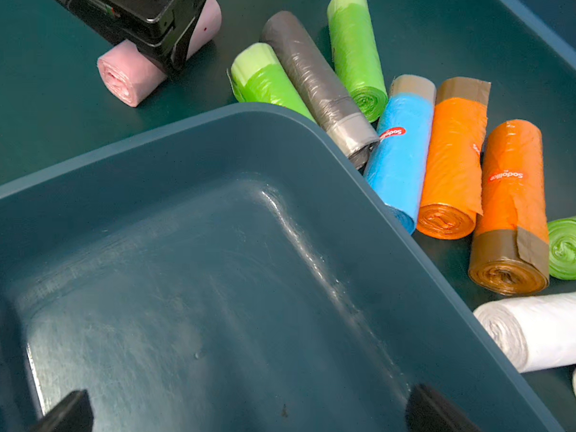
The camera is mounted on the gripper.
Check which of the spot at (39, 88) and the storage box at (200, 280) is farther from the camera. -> The spot at (39, 88).
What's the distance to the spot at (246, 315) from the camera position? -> About 218 millimetres.
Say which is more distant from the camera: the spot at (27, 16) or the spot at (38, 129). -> The spot at (27, 16).
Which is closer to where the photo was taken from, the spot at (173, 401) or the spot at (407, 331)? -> The spot at (173, 401).
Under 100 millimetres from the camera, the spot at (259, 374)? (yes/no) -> No.
